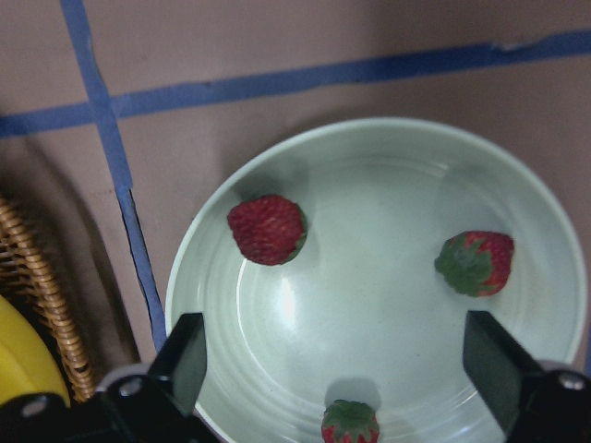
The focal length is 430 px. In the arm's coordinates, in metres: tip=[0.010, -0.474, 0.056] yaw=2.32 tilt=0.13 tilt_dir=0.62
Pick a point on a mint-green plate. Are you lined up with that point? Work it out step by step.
Mint-green plate: at (357, 320)
Spot straight below the gripper: (330, 257)
Gap right in the picture ≈ 0.014 m
Gap up in the picture ≈ -0.038 m
Picture right, in the arm's axes = (cos(yaw), sin(yaw)) = (cos(2.32), sin(2.32)) = (-0.681, 0.732)
Picture up, in the arm's axes = (-sin(yaw), cos(yaw)) = (-0.732, -0.681)
Move = gap right * picture right + gap up * picture up = 0.014 * (-0.681, 0.732) + (-0.038) * (-0.732, -0.681) = (0.018, 0.036) m
Target = tip + move = (0.010, -0.474) + (0.018, 0.036) = (0.028, -0.438) m
Length of the move = sqrt(0.018^2 + 0.036^2) = 0.040 m
Lined up (within 0.02 m)? 0.040 >= 0.02, so no
